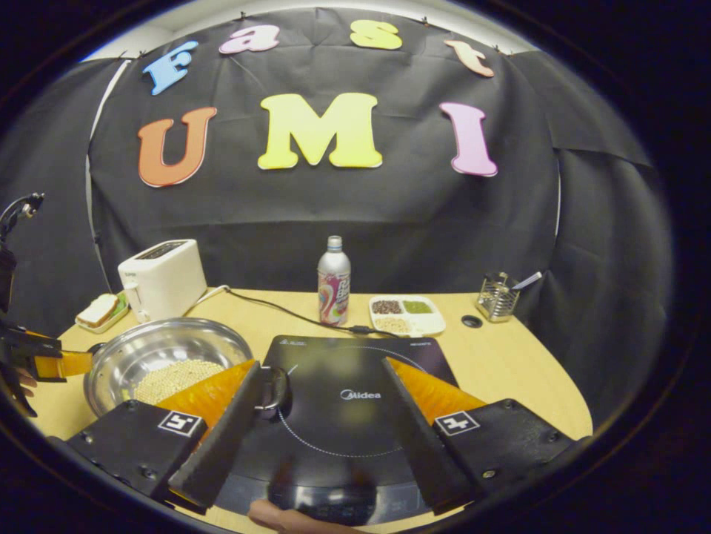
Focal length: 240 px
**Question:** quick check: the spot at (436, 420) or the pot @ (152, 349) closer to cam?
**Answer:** the spot at (436, 420)

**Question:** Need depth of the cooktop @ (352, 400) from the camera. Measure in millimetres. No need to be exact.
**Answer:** 245 mm

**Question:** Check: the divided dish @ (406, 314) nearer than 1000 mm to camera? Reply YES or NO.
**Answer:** YES

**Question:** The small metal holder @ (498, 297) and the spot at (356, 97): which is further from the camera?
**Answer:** the spot at (356, 97)

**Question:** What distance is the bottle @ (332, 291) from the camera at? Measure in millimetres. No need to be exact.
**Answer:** 462 mm

